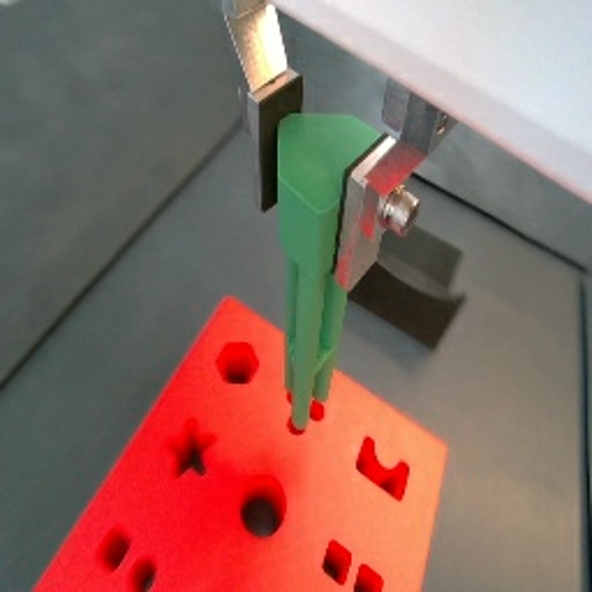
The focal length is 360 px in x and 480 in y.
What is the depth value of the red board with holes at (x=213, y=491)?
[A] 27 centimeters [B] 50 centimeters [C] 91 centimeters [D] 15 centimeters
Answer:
A
